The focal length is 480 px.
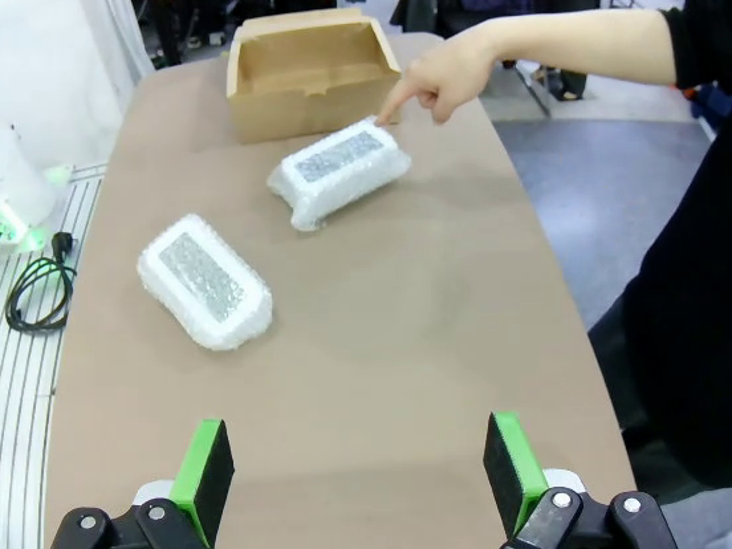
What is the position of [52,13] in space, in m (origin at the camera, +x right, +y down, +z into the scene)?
(-1.123, -0.961, 1.308)

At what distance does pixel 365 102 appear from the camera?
0.66m

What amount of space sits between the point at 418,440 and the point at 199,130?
0.57 meters

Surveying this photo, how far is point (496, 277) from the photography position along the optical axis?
21.02 inches

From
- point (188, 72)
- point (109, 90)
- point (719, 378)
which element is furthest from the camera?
point (109, 90)

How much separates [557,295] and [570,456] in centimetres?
18.6

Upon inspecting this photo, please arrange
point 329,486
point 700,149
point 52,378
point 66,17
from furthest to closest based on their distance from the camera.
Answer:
point 700,149
point 66,17
point 52,378
point 329,486

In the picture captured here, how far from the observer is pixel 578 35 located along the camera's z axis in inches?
16.99

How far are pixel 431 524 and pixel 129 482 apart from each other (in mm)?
292

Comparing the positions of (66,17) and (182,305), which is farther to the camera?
(66,17)

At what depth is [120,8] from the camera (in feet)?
5.51

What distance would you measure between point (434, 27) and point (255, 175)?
180.6 cm

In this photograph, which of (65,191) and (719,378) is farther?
(65,191)

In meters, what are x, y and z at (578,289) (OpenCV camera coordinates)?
(0.748, 0.049, 1.592)

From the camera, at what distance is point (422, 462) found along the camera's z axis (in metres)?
0.42

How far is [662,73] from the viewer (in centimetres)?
42.9

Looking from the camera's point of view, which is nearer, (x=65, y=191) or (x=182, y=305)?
(x=182, y=305)

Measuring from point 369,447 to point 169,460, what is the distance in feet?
0.64

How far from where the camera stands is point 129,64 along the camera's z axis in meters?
1.83

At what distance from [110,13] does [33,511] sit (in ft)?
6.18

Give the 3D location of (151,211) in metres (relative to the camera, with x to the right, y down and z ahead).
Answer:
(-0.291, -0.088, 0.614)

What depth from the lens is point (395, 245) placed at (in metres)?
0.56

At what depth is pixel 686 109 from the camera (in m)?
2.30
